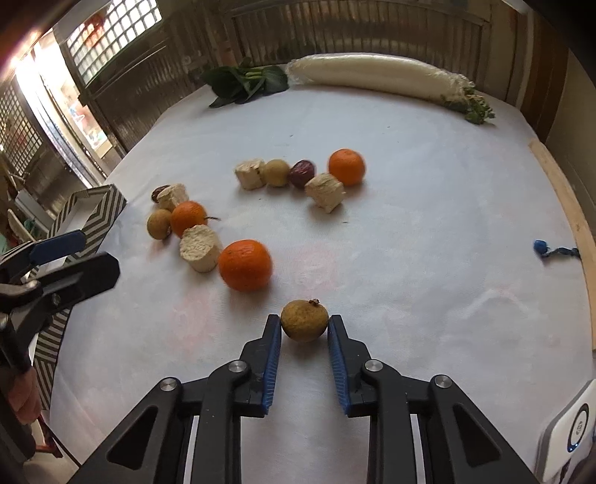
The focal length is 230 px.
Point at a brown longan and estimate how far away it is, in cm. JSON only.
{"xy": [304, 321], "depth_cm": 11.1}
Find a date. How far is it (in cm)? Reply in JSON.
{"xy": [303, 173], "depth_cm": 17.6}
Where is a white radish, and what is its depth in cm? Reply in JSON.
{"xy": [376, 75], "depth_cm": 24.9}
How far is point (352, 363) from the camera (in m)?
0.08
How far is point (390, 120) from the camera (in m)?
0.23
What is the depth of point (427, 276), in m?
0.14
